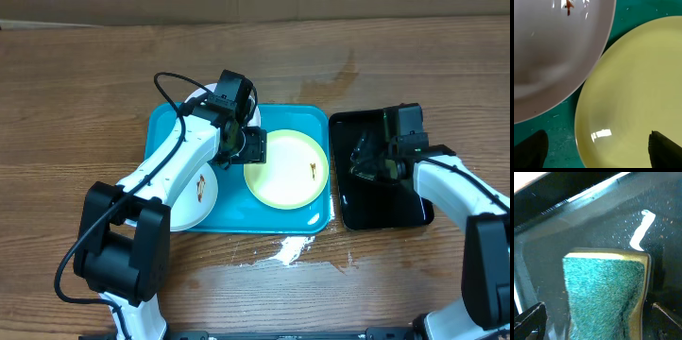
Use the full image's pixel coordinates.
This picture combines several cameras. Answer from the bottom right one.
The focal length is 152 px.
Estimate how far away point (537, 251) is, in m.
0.14
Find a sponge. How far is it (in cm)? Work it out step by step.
Pixel: (604, 288)
Endpoints: (567, 293), (646, 293)
Size in pixels = 646 - 567 = 79 px
True size ~ 5.3 cm
Depth = focal length * true size / size in pixels = 152 * 5.3 / 79 = 10.2 cm
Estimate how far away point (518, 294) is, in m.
0.14
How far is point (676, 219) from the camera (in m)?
0.11
